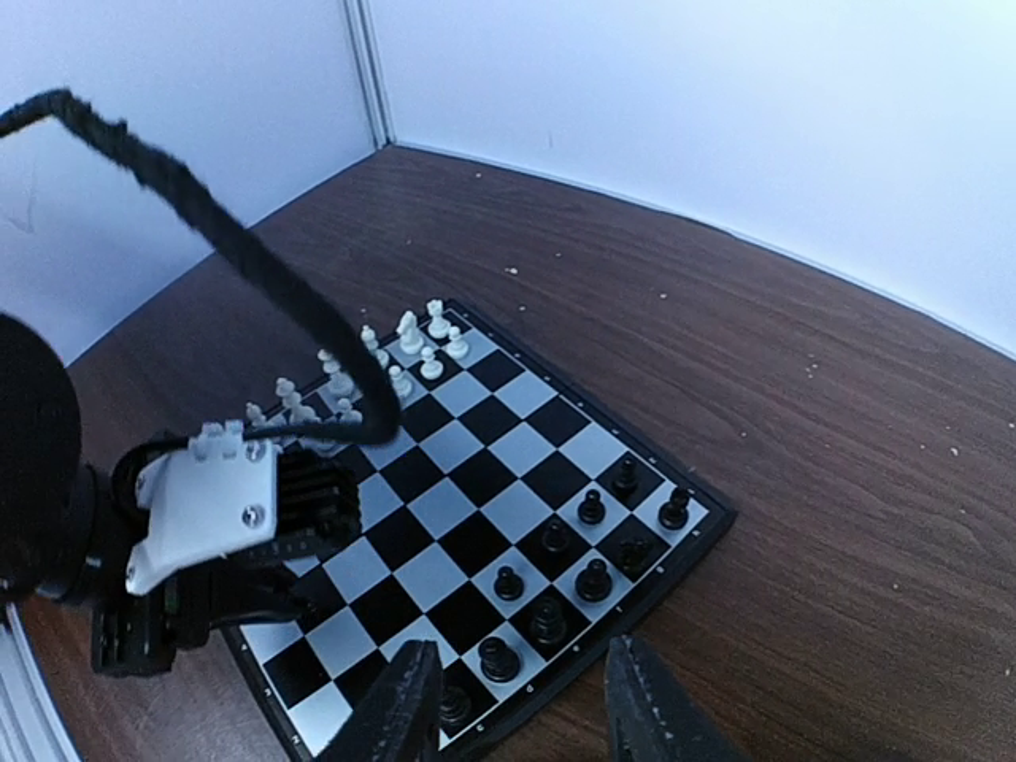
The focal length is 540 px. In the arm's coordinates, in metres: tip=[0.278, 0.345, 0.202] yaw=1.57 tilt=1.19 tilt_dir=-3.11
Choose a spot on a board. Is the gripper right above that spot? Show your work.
Board: pixel (499, 451)
Going straight down, the gripper lands at: (559, 749)
Error right in the picture ≈ -0.029 m
Error up in the picture ≈ 0.179 m
Picture right, in the arm's axes = (cos(yaw), sin(yaw)) = (cos(1.57), sin(1.57)) = (0.001, 1.000)
Picture up, in the arm's axes = (-sin(yaw), cos(yaw)) = (-1.000, 0.001)
Move = error right × picture right + error up × picture up = -0.029 × (0.001, 1.000) + 0.179 × (-1.000, 0.001) = (-0.179, -0.029) m
Target = tip + move = (0.278, 0.345) + (-0.179, -0.029) = (0.099, 0.316) m
Distance to move = √((-0.179)² + (-0.029)²) = 0.181 m
Lined up (within 0.02 m)? 0.181 ≥ 0.02, so no
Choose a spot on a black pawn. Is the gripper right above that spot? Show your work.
Black pawn: pixel (499, 662)
Going straight down, the gripper lands at: (559, 749)
Error right in the picture ≈ -0.027 m
Error up in the picture ≈ 0.043 m
Picture right, in the arm's axes = (cos(yaw), sin(yaw)) = (cos(1.57), sin(1.57)) = (0.001, 1.000)
Picture up, in the arm's axes = (-sin(yaw), cos(yaw)) = (-1.000, 0.001)
Move = error right × picture right + error up × picture up = -0.027 × (0.001, 1.000) + 0.043 × (-1.000, 0.001) = (-0.043, -0.027) m
Target = tip + move = (0.278, 0.345) + (-0.043, -0.027) = (0.235, 0.318) m
Distance to move = √((-0.043)² + (-0.027)²) = 0.051 m
Lined up (within 0.02 m)? 0.051 ≥ 0.02, so no
